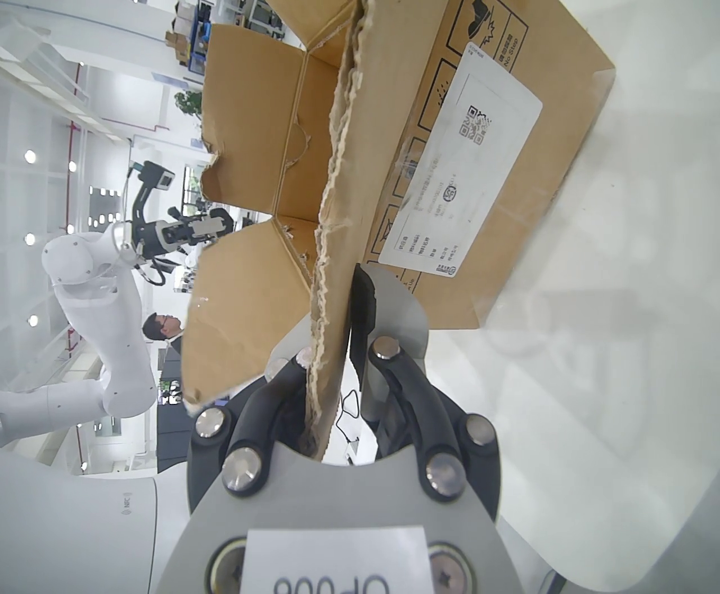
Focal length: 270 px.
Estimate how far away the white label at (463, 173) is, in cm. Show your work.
Physical size ≈ 12.4 cm
Edge pixels: (422, 271), (506, 71)
Size in the image = √((506 − 422)² + (271 − 71)²) = 217 px
Depth = focal length × physical size ÷ size in the image = 270 × 12.4 ÷ 217 = 15.4 cm
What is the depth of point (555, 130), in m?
0.170
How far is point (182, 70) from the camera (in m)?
4.127
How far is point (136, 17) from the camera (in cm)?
360.3
